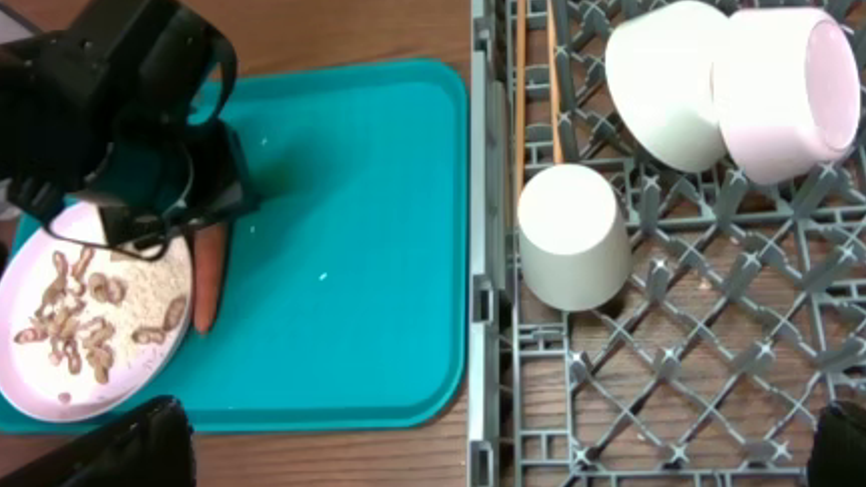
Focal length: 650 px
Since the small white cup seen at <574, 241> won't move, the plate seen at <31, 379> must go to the right in the image to meet it.
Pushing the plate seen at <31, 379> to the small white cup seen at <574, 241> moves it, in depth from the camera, closer
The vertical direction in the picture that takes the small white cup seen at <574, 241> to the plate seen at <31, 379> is down.
